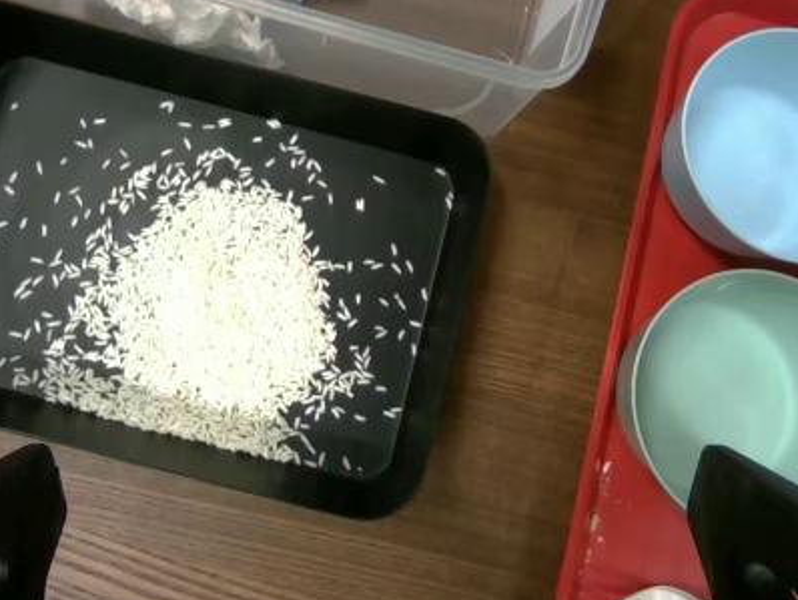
gripper approach offset of the bowl at (x=788, y=145) (millimeters) = 279
the bowl at (x=788, y=145) left-right relation to gripper = right
